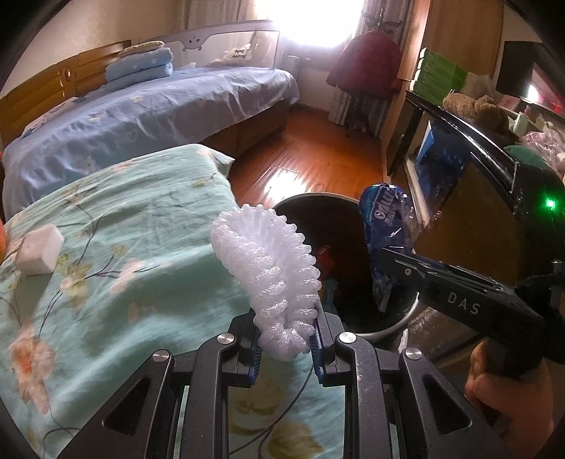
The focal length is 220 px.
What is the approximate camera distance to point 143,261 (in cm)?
16.1

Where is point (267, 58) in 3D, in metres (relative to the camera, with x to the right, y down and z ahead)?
(-0.144, -1.431, 1.238)

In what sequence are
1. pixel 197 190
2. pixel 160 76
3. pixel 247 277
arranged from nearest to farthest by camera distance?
pixel 247 277, pixel 197 190, pixel 160 76

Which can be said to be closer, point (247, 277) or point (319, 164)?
point (247, 277)

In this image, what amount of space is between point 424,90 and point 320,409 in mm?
1491

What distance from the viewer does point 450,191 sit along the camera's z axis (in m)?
0.416

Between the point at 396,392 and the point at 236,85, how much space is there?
1068mm

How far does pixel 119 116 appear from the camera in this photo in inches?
14.46

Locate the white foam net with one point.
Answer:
[268,268]

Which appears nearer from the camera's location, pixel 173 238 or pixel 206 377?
pixel 206 377

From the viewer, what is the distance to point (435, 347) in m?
0.363

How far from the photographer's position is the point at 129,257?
0.529 feet

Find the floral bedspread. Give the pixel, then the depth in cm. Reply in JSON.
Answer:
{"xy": [105, 247], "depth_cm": 16.3}

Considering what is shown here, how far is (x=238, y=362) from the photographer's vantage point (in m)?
0.072

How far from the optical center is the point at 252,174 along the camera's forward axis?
3.660ft

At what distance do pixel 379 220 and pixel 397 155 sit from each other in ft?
3.430

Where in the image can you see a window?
(311, 21)

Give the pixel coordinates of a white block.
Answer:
(38, 254)

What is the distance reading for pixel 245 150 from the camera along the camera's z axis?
1149mm

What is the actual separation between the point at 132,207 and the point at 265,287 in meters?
0.208

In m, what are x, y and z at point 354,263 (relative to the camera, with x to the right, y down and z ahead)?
(0.111, 0.034, 0.344)
